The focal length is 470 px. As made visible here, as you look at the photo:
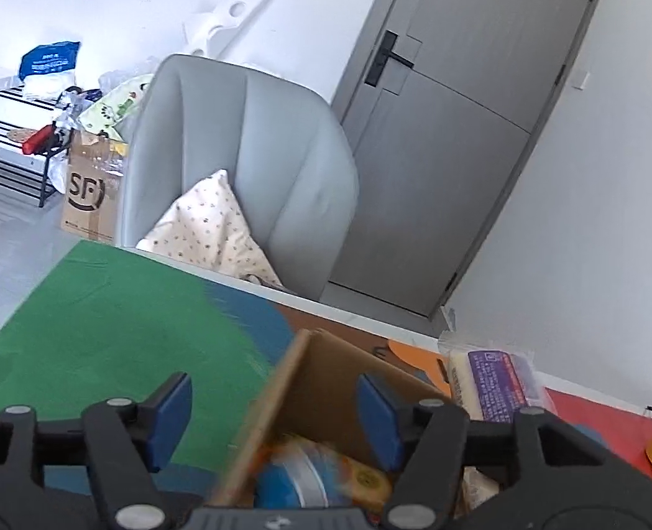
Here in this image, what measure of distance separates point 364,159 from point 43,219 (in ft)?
4.28

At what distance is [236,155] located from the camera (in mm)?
805

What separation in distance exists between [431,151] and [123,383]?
5.607 feet

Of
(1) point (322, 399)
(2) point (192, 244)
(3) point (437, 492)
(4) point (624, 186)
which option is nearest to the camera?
(3) point (437, 492)

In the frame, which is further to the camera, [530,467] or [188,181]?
[188,181]

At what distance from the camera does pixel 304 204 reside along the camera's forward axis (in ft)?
2.88

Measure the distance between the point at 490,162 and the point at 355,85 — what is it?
2.137 ft

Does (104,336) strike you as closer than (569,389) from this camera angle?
Yes

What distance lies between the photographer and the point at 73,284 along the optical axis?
1.155 ft

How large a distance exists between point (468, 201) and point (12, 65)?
2053 mm

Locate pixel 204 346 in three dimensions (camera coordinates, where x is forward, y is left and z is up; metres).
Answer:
(0.362, 0.098, -0.066)

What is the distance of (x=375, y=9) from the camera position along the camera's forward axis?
5.028 ft

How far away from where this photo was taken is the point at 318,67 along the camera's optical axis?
1.63 meters

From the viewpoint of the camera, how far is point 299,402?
277mm

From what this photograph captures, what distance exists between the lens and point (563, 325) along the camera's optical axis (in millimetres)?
1325

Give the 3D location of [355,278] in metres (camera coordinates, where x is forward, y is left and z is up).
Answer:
(2.074, -0.134, -0.059)

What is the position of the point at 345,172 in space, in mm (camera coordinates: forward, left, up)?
(868, -39, 175)

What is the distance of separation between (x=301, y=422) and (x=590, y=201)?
145.2cm

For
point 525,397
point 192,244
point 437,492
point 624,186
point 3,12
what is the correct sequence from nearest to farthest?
point 437,492 → point 525,397 → point 192,244 → point 624,186 → point 3,12

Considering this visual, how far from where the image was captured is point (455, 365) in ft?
0.75

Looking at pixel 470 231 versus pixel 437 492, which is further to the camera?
pixel 470 231

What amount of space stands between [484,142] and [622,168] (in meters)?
0.66

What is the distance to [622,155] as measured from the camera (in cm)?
125.4
